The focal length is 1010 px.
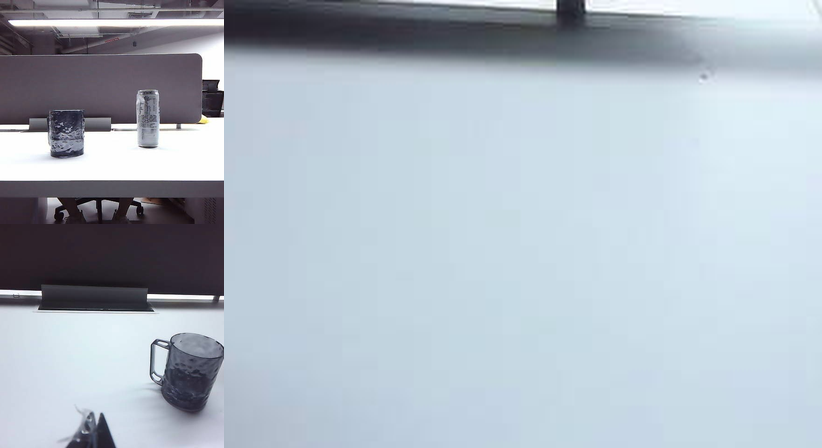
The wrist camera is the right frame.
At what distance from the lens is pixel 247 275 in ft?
1.530

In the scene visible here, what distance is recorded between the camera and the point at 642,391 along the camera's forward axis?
39.4 cm

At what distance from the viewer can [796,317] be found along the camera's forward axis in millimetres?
435

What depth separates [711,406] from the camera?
386mm

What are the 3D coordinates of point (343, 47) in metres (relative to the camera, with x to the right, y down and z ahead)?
(-0.121, -0.120, 0.710)

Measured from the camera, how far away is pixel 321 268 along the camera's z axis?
470 mm

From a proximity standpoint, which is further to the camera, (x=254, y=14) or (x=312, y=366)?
(x=254, y=14)

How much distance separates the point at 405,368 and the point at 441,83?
290 millimetres

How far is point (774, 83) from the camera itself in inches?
26.36

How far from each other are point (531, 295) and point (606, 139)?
16.9cm

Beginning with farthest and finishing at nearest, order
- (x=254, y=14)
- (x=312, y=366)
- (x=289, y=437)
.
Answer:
(x=254, y=14), (x=312, y=366), (x=289, y=437)

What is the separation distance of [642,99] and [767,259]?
0.643 ft

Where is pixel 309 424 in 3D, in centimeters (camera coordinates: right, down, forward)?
(-7.6, 7.3, 38.0)

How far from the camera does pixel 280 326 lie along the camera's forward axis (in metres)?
0.433

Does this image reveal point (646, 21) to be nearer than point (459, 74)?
No

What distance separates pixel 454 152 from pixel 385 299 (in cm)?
14.6

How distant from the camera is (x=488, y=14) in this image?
77.8cm

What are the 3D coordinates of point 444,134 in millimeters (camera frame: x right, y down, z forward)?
(-45, -51, 593)

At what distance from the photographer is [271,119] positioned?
60.7cm

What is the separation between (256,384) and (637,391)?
145 millimetres

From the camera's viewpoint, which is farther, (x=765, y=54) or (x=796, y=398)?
(x=765, y=54)

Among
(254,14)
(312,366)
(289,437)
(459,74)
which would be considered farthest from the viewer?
(254,14)

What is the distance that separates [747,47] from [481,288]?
36.3 centimetres
